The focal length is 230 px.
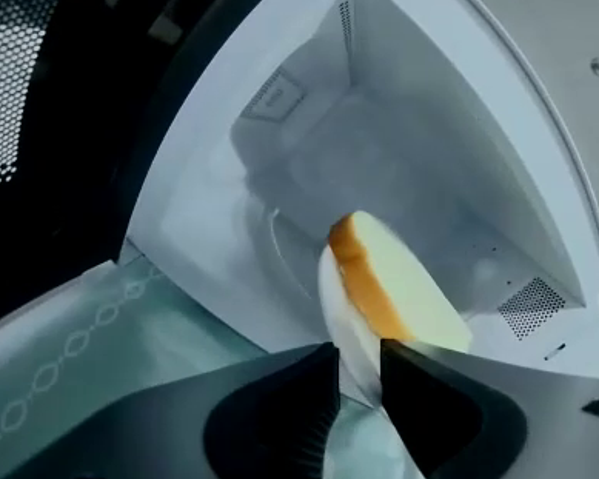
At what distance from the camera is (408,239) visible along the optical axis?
0.384 metres

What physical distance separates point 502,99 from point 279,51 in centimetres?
11.0

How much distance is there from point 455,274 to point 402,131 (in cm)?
22.7

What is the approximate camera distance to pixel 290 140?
13.14 inches

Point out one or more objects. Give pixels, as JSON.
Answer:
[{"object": "plate", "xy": [351, 342]}, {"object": "bread", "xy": [385, 282]}, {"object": "pale green patterned cloth", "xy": [62, 353]}]

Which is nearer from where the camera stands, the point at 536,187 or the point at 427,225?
the point at 536,187

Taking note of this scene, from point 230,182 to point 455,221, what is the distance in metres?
0.358

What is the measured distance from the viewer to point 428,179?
0.331 metres

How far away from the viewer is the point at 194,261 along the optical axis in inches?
6.23

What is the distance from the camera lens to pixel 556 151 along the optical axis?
0.218 feet

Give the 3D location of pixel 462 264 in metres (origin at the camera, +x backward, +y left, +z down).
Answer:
(-0.270, -0.224, 0.037)

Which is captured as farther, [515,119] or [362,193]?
[362,193]

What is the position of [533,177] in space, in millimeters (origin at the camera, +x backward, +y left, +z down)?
(-77, -116, -32)

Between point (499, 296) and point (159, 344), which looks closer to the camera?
point (159, 344)

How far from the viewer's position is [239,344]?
0.588 feet

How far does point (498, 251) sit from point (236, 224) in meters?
0.304

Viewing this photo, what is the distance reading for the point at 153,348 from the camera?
138 mm

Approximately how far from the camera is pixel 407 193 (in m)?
0.352
